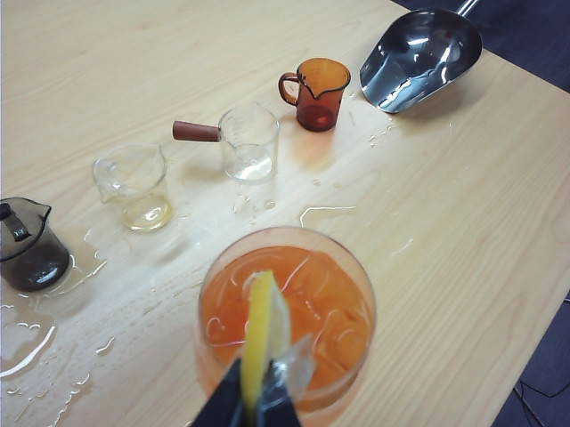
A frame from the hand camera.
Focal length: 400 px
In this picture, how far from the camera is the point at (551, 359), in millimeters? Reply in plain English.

The point at (551, 359) is at a depth of 1109mm.

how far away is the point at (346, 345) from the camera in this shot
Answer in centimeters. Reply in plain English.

From where the picture was taken, the point at (346, 345) is about 15.3cm away.

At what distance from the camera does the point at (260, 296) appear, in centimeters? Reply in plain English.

The point at (260, 296) appears at a camera distance of 10.2cm.

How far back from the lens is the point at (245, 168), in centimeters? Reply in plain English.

The point at (245, 168) lies at roughly 43.7cm from the camera.

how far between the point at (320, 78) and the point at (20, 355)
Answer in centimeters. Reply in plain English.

distance from the point at (320, 78) to the point at (20, 355) is roughly 38.6cm

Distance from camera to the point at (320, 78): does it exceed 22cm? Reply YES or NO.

YES

